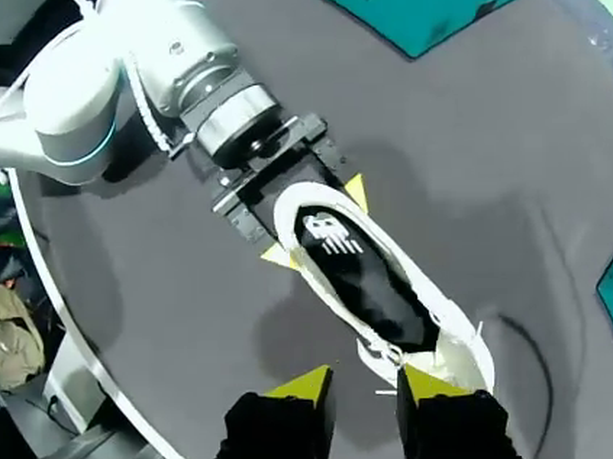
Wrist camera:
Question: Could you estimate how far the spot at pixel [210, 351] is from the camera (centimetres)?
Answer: about 34.2 cm

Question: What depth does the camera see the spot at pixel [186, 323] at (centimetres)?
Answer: about 34.8 cm

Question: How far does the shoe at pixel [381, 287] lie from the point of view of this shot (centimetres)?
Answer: about 31.1 cm

